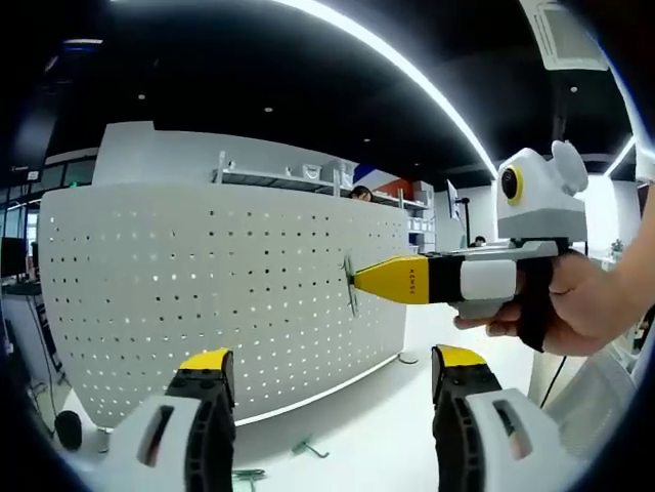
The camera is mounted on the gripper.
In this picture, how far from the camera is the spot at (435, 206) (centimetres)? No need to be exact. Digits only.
511
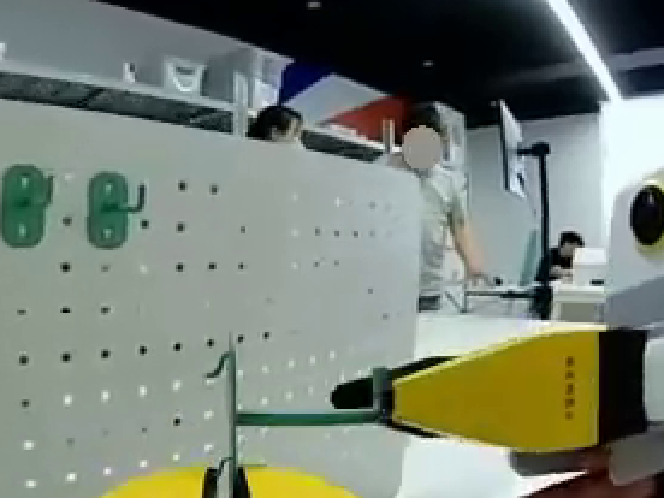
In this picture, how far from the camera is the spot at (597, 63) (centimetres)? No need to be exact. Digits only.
402
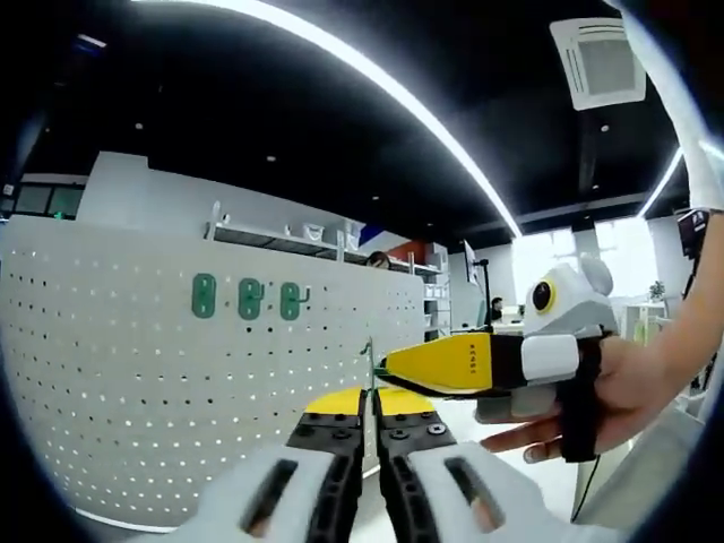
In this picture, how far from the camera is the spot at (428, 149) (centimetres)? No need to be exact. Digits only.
242
